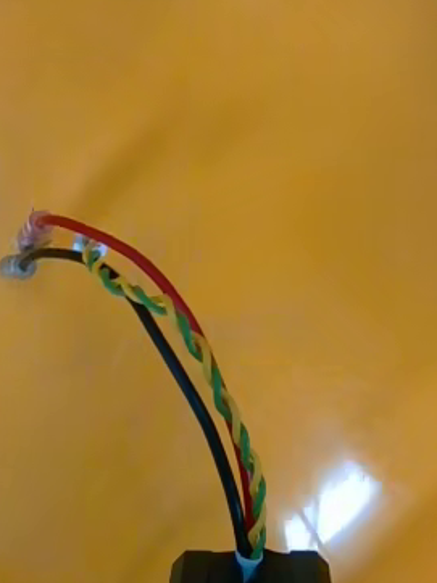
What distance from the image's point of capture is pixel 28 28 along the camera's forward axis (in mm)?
143

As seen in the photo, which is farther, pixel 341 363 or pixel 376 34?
pixel 341 363

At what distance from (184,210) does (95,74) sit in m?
0.04

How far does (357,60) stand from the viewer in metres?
0.15

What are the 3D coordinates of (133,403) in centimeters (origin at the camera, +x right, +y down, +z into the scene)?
(-2.4, 3.1, 18.0)

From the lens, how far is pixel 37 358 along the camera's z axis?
6.85 inches

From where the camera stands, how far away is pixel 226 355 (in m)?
0.17

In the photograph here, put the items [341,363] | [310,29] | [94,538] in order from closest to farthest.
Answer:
[310,29], [341,363], [94,538]

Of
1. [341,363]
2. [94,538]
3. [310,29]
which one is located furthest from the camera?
[94,538]

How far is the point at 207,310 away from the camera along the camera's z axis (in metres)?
0.17

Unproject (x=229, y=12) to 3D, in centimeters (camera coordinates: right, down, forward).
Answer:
(0.3, -6.4, 14.2)

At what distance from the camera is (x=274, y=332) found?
0.17 m

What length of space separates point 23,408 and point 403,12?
0.466 ft

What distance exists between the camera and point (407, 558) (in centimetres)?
20.4

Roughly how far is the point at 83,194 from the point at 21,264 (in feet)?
0.08

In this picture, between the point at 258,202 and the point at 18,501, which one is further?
the point at 18,501

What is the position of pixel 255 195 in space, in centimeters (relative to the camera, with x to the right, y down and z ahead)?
(0.9, -2.4, 15.9)

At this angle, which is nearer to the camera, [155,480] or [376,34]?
[376,34]

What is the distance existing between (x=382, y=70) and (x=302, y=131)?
2.4 cm

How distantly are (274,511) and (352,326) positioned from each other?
0.07 metres

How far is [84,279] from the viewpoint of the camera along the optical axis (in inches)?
6.53

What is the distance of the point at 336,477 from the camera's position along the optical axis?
192mm

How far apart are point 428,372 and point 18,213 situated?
11.9cm
